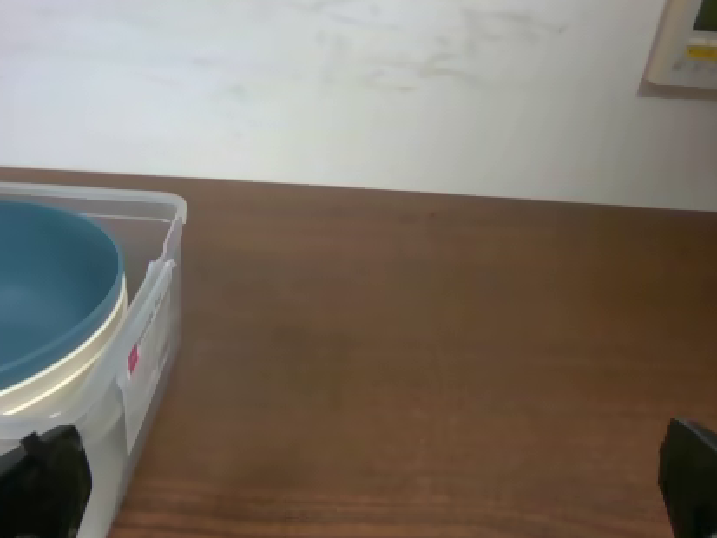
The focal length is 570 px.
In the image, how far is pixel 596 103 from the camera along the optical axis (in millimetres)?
582

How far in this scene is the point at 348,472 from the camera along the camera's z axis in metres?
0.300

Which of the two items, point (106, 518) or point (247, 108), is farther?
point (247, 108)

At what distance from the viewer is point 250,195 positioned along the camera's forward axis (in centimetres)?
58.5

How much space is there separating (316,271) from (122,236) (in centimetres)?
17.2

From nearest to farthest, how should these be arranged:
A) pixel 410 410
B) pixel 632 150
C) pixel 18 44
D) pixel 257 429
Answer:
1. pixel 257 429
2. pixel 410 410
3. pixel 18 44
4. pixel 632 150

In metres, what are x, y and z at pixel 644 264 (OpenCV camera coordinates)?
(0.271, -0.004, 0.530)

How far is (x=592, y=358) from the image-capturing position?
40.3 cm

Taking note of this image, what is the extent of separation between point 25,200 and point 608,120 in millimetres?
545

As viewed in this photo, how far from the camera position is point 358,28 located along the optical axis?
21.19 inches

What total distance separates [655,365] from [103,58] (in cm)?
55.9

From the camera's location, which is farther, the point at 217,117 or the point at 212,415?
the point at 217,117

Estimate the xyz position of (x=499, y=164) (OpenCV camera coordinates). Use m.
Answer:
(0.155, -0.116, 0.616)

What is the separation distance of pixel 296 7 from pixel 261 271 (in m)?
0.261

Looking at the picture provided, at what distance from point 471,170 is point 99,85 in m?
0.397

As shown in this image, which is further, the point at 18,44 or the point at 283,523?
the point at 18,44

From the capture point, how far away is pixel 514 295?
0.464 m

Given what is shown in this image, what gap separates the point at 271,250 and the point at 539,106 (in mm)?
320

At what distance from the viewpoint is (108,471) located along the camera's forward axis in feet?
0.802

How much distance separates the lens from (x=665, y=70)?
0.558 meters

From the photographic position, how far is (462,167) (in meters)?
0.617

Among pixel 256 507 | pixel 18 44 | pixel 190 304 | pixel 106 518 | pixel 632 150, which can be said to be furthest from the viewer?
pixel 632 150

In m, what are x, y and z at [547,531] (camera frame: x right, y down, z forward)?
(0.094, 0.130, 0.281)
